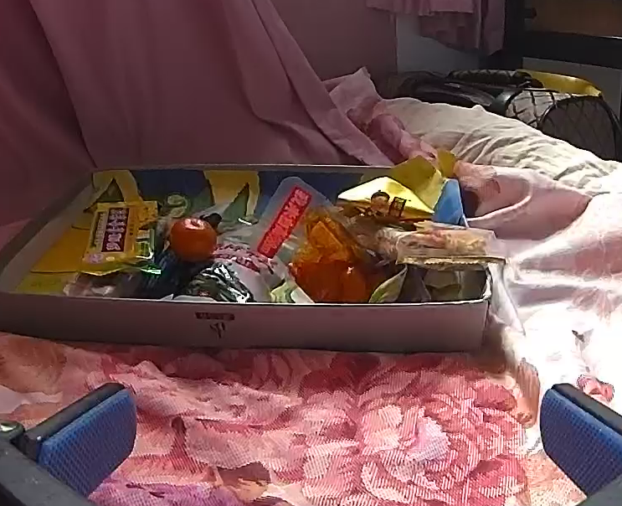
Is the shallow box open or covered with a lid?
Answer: Open, with no lid on
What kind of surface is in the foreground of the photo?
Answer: It is a pink fabric with a large flower pattern.
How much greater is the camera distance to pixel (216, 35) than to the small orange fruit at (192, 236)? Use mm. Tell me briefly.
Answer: About 306mm.
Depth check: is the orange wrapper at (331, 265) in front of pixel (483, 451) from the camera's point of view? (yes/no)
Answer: No
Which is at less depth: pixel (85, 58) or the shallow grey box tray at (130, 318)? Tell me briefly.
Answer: Pretty sure it's the shallow grey box tray at (130, 318).
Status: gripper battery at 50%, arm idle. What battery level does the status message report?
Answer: The gripper battery is at 50%.
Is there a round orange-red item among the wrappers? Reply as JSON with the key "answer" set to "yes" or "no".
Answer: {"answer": "yes"}
